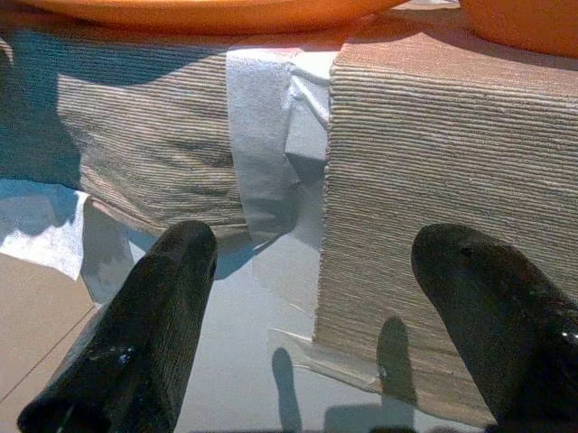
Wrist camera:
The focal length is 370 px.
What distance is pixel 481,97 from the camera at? From the lens, pixel 481,97 is about 10.1 centimetres away.
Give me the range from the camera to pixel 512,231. Pixel 512,231 is at a depth of 11.8 centimetres.
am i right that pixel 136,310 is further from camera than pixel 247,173 No
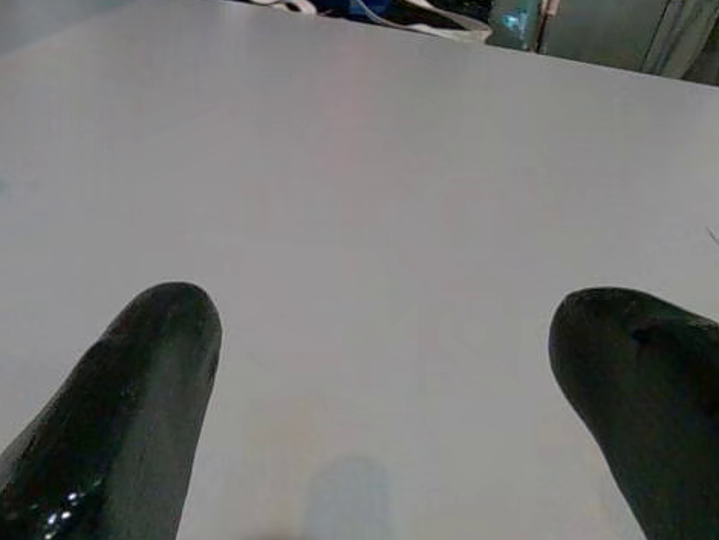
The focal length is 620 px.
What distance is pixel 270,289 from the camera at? From the lens, pixel 270,289 is about 21.3 centimetres away.
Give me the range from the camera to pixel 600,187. Pixel 600,187 is at a depth of 36.0 centimetres.
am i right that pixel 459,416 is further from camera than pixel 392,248 No
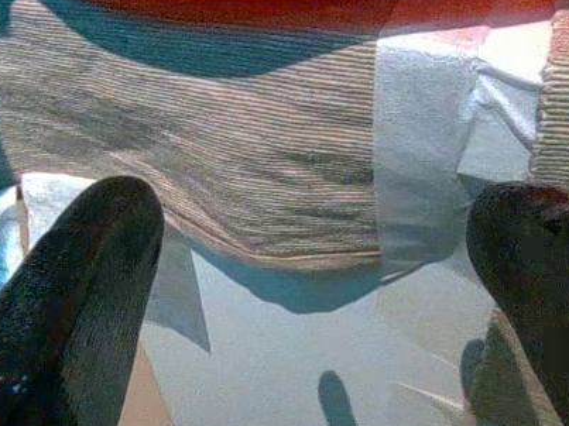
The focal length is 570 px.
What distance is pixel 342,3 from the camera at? From the lens, pixel 342,3 is about 13.8 centimetres away.
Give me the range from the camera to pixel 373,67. Pixel 373,67 is at a depth of 13.1 centimetres.
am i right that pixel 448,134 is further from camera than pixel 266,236 No
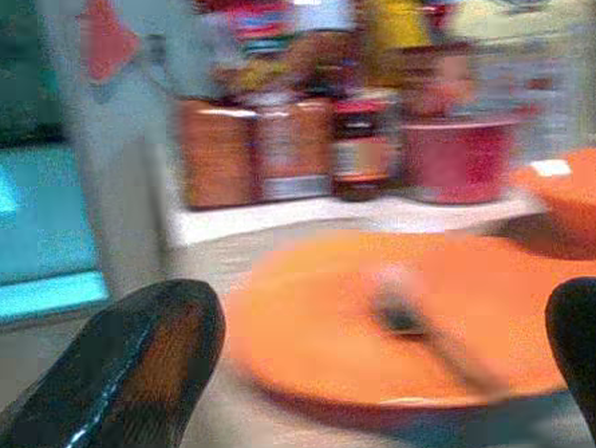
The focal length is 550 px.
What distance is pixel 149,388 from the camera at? From the lens, pixel 149,388 is about 7.2 centimetres away.
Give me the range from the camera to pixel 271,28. Pixel 271,28 is at a depth of 58.5 centimetres.
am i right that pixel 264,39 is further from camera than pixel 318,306 Yes
